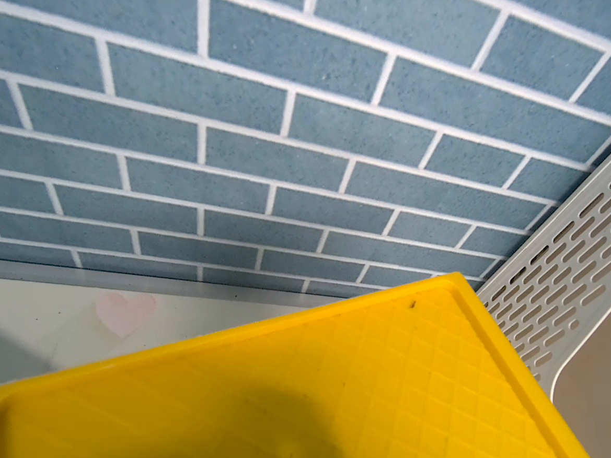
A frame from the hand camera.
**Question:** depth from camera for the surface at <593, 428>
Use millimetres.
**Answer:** 268

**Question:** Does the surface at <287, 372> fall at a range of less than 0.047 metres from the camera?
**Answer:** no

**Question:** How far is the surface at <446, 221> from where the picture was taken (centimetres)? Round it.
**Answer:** 37

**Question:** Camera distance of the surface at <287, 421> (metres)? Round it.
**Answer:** 0.10

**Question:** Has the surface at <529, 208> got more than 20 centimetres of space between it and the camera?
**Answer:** yes

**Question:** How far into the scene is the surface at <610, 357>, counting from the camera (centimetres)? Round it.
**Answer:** 27

